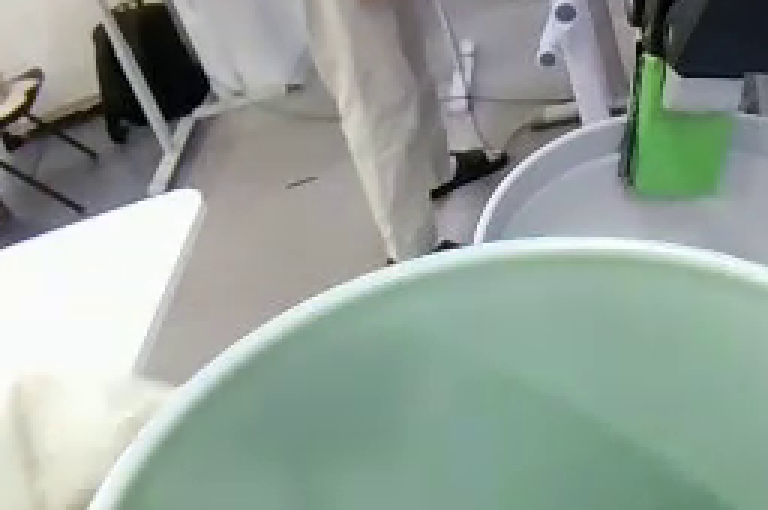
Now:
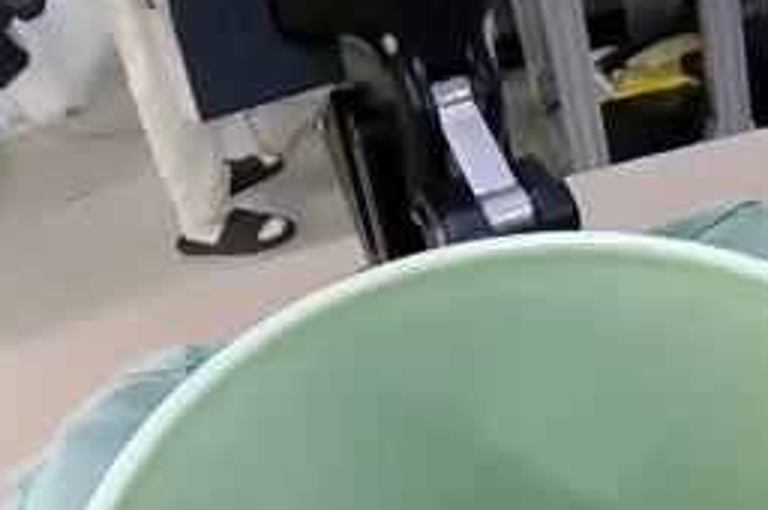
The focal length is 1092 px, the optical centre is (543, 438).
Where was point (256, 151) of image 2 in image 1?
[479, 145]
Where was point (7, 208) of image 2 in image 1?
[227, 185]
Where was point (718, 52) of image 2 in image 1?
out of view
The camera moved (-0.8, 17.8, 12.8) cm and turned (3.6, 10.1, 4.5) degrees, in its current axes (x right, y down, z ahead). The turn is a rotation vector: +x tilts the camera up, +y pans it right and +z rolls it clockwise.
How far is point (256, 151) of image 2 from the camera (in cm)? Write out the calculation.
Same point in image 1: (479, 145)
Lens distortion: too large to triangulate
Depth ≈ 259.6 cm
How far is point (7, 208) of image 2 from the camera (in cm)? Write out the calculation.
Same point in image 1: (227, 185)
Lens distortion: too large to triangulate
Depth ≈ 268.1 cm
